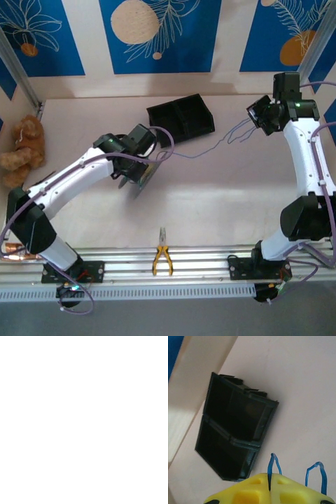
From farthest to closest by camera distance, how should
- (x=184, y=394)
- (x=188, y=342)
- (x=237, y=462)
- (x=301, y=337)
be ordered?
(x=184, y=394) → (x=237, y=462) → (x=188, y=342) → (x=301, y=337)

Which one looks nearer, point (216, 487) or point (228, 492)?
point (228, 492)

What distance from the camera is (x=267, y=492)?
69 mm

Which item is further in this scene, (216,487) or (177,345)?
(216,487)

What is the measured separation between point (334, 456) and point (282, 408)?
154mm

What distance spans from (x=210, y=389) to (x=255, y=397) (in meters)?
0.142

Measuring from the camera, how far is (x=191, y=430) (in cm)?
66.4

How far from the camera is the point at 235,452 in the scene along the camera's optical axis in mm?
501

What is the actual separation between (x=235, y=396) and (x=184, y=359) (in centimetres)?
15.8

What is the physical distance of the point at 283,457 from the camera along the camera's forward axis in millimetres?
393

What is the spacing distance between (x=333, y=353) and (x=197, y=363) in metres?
0.349

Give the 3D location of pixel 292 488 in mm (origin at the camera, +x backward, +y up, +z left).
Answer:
(-71, -31, -18)

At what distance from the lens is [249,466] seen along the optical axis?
0.430 meters

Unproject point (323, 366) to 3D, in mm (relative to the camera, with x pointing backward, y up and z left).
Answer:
(-313, 105, -141)

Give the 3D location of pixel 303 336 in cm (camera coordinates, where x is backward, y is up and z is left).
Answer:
(-33.4, 17.3, -10.7)

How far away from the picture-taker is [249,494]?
7.2 cm

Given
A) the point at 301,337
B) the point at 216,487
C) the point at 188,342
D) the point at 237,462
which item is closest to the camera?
the point at 301,337

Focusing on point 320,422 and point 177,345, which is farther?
point 177,345

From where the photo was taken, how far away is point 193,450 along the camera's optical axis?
2.188 ft

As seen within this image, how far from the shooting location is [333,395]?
0.305 m

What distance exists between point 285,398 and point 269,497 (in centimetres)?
32.9

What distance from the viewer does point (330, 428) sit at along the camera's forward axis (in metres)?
0.314

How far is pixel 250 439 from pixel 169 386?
0.279 m
